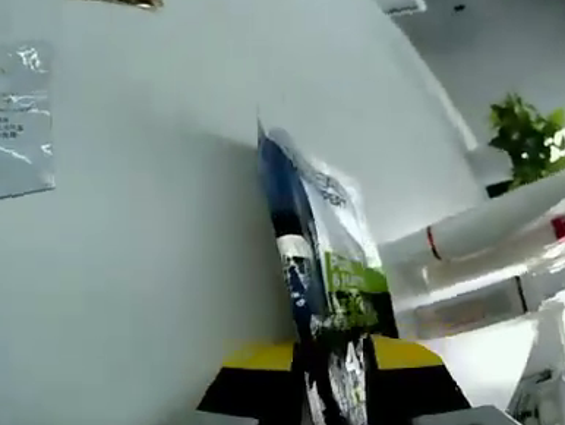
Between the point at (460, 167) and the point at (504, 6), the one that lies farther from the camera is the point at (504, 6).
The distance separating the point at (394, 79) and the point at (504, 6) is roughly 291 cm.
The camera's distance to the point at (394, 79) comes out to 46 cm.
